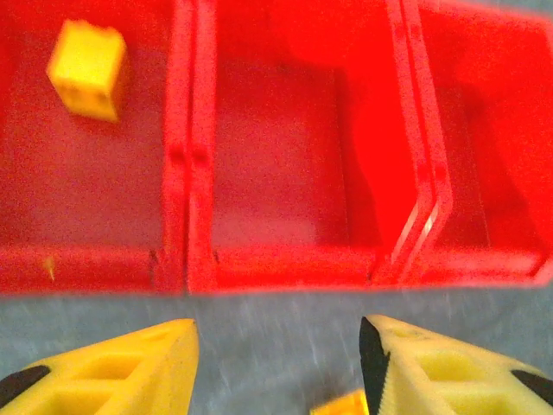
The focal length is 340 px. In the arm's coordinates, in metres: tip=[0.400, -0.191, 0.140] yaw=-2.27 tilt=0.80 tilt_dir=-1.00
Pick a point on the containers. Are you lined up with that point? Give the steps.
Containers: pixel (285, 259)
Where the gripper would land if lowered straight down: (221, 323)
Gap right in the picture ≈ 0.026 m
Gap up in the picture ≈ 0.033 m
Picture right, in the arm's axes = (cos(yaw), sin(yaw)) = (cos(-2.27), sin(-2.27)) = (-0.644, -0.765)
Picture up, in the arm's axes = (-sin(yaw), cos(yaw)) = (0.765, -0.644)
Move = gap right × picture right + gap up × picture up = 0.026 × (-0.644, -0.765) + 0.033 × (0.765, -0.644) = (0.009, -0.041) m
New position = tip + move = (0.400, -0.191) + (0.009, -0.041) = (0.409, -0.232) m
Length of the move = √(0.009² + (-0.041)²) = 0.042 m
Lined up (within 0.02 m)? 0.042 ≥ 0.02, so no
